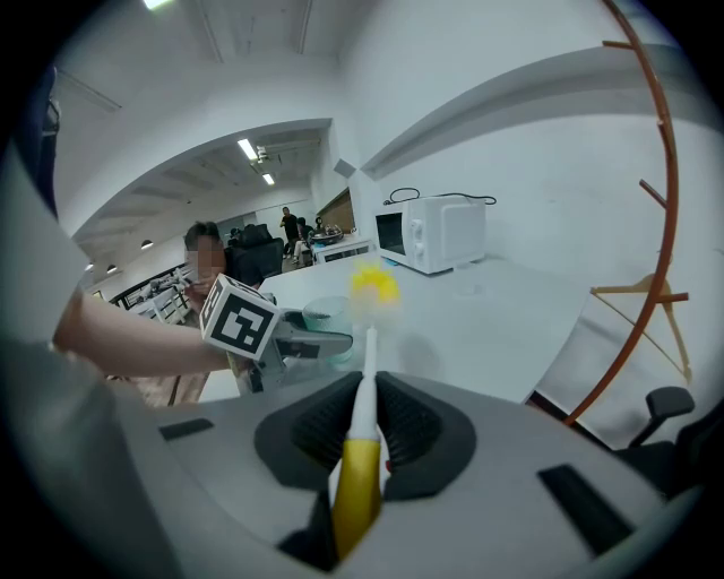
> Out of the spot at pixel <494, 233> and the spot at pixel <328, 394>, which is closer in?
The spot at pixel <328, 394>
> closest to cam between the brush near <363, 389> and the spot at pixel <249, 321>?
The brush near <363, 389>
